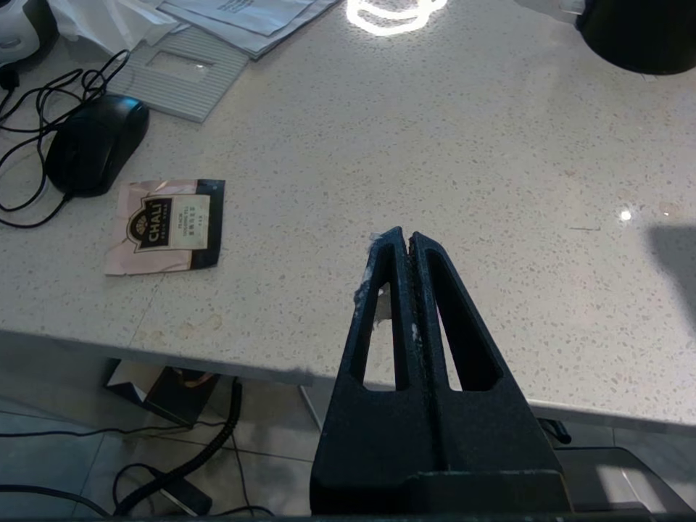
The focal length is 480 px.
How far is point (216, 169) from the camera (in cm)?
42.5
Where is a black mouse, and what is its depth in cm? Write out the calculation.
Location: (99, 135)
Opposite edges: (61, 190), (124, 96)
Size in the image = √((124 - 61)² + (190 - 96)²) = 113 px
Actual size ≈ 10.5 cm
Depth = focal length × actual size / size in the image = 480 × 10.5 / 113 = 44.6 cm
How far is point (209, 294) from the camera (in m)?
0.366
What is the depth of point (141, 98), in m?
0.458
